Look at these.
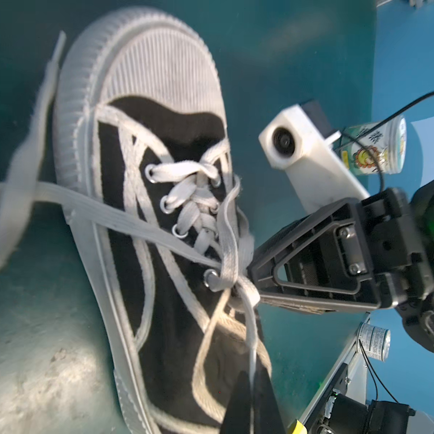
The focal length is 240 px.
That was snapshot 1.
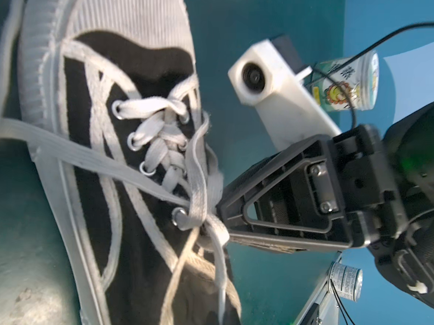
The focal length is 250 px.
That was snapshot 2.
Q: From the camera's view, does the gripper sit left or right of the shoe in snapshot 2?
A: Right
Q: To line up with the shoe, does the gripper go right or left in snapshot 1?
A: Left
